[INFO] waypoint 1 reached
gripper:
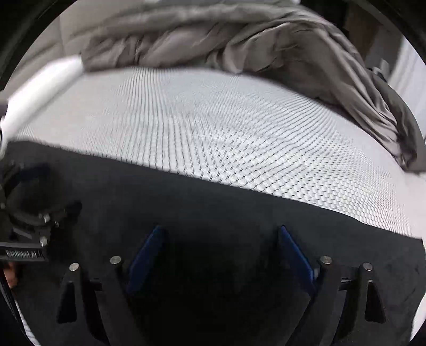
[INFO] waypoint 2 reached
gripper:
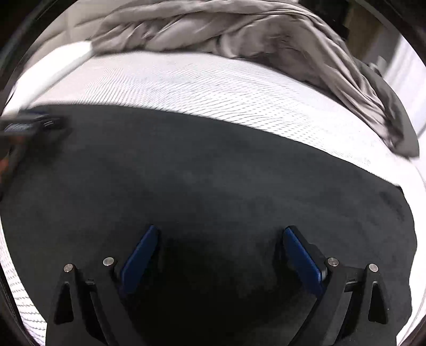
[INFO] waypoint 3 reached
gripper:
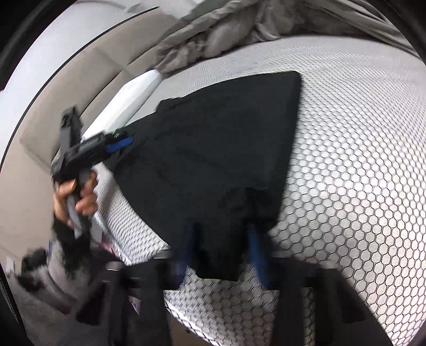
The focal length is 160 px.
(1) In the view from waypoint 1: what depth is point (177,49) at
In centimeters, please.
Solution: 32.8
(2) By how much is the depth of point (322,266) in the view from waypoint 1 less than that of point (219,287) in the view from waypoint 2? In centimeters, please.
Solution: 3.3
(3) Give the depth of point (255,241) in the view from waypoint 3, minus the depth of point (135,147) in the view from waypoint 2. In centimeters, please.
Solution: -5.0
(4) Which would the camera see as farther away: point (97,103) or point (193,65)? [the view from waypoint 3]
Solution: point (97,103)
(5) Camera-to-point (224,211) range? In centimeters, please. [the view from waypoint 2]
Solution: 12.8
